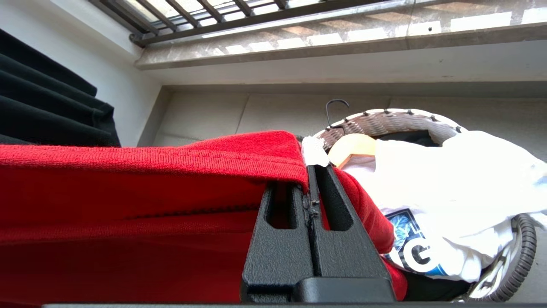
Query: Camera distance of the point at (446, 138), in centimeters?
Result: It's about 49.4 cm away.
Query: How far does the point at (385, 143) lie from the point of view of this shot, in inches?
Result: 20.3 in.
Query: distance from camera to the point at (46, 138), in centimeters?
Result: Looks like 51.3 cm.
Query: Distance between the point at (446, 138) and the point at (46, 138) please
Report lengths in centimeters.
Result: Roughly 74.3 cm in a straight line.
